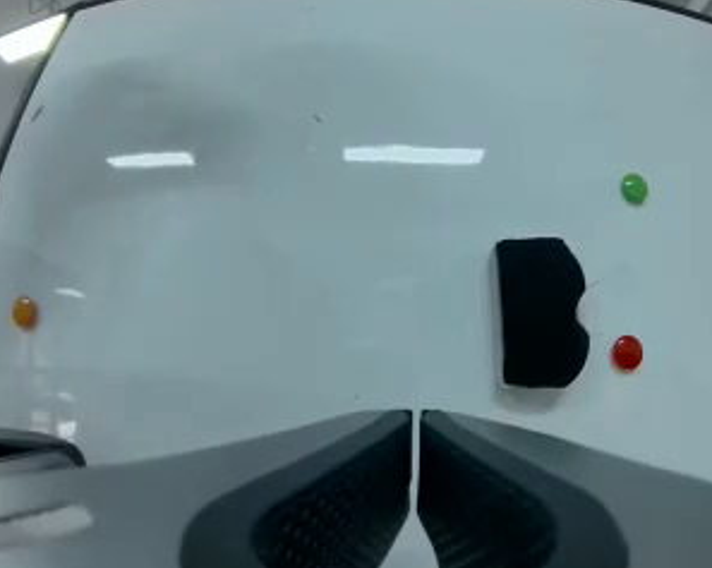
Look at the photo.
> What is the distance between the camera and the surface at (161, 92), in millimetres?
353 millimetres
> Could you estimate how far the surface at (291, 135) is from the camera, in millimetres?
329 millimetres
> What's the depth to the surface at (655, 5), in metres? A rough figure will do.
0.35 metres
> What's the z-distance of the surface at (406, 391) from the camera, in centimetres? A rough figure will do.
28 centimetres
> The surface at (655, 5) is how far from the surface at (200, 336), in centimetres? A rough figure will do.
77 centimetres
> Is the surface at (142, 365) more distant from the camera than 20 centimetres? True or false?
true
